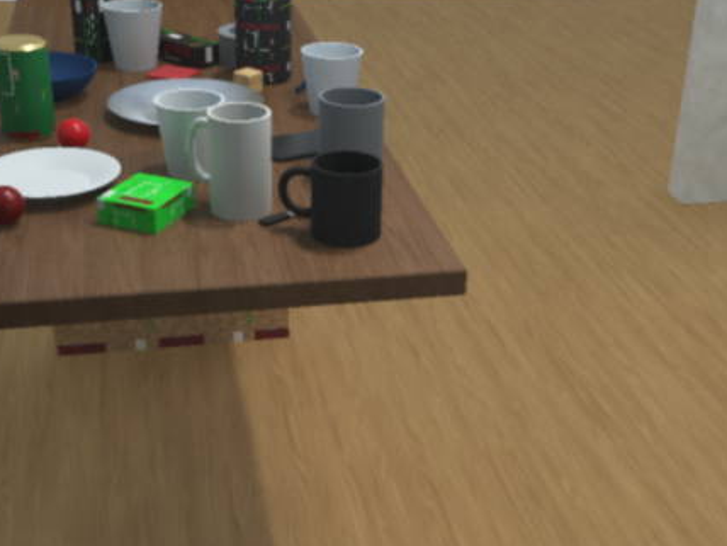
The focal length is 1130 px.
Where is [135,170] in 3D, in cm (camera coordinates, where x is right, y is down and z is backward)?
(-27.4, -12.2, -137.3)

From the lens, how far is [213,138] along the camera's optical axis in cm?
121.8

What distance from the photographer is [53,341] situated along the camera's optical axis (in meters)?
2.67

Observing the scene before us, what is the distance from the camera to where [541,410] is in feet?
8.01

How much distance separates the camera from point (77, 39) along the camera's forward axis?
69.52 inches

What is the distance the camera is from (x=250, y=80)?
164.8 cm

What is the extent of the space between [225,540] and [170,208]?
980 millimetres

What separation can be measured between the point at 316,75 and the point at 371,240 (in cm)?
42.3

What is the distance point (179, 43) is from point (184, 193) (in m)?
0.59

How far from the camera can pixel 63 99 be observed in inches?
62.67

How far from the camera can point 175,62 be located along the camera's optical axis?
5.852ft

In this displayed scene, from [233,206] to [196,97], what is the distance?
20.0 cm

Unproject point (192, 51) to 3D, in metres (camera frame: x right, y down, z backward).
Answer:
(-0.261, -0.339, -1.751)

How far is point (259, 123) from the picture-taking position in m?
1.21

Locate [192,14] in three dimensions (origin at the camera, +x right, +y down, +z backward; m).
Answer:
(-0.310, -0.470, -2.081)

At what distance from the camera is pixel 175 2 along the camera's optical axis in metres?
2.16
